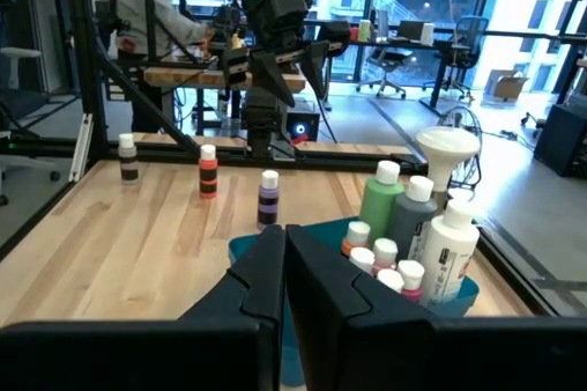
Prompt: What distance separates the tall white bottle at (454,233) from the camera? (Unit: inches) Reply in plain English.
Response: Seen from the camera, the tall white bottle at (454,233) lies at a depth of 15.5 in.

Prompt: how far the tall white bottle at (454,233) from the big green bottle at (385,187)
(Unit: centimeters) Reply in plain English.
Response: Between the tall white bottle at (454,233) and the big green bottle at (385,187), the distance is 10.8 cm.

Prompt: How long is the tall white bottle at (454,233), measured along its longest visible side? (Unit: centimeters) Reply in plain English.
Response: The estimated length of the tall white bottle at (454,233) is 11.4 cm.

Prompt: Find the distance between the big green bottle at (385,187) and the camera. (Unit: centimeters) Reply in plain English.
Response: The big green bottle at (385,187) is at a depth of 48.1 cm.

